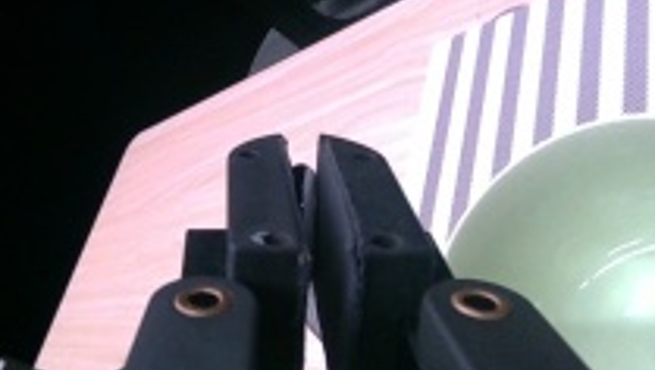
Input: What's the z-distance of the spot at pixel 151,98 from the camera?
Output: 155.6 cm.
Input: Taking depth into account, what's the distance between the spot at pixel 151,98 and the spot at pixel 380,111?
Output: 117.7 cm.
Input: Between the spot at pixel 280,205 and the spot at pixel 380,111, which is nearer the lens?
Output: The spot at pixel 280,205.
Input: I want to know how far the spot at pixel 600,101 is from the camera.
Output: 34.8 cm.
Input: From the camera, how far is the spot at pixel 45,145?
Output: 136.9 cm.
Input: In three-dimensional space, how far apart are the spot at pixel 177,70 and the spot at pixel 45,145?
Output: 38.9 cm.
